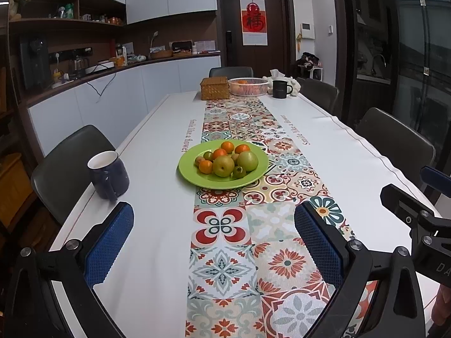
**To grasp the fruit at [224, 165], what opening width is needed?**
It measures about 4.7 centimeters.

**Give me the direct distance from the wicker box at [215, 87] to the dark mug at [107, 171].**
I'd say 81.2 centimeters.

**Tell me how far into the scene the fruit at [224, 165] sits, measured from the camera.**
Somewhere near 42.2 centimeters.

